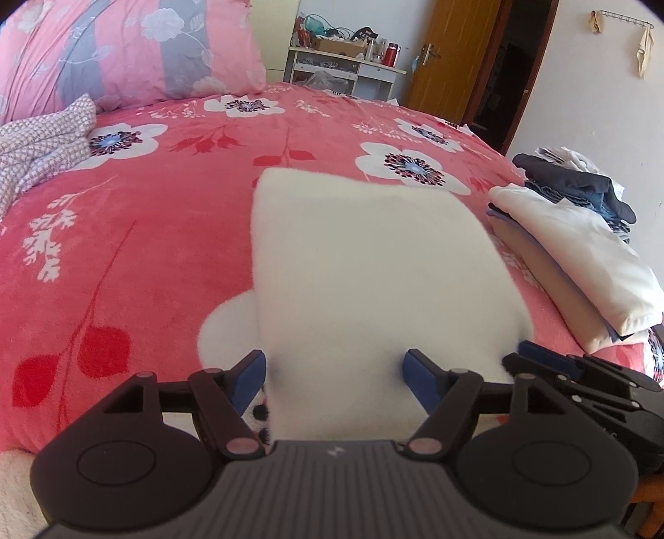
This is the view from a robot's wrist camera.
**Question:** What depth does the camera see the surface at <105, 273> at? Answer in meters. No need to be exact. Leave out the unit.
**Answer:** 0.22

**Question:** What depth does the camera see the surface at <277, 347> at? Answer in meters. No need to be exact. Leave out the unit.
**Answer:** 0.16

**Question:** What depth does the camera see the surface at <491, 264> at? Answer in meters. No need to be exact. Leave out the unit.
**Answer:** 0.25

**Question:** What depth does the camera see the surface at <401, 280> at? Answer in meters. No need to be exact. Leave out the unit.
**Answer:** 0.20

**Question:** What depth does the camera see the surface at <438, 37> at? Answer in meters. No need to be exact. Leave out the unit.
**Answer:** 1.70

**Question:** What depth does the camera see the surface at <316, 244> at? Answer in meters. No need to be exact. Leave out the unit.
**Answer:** 0.22

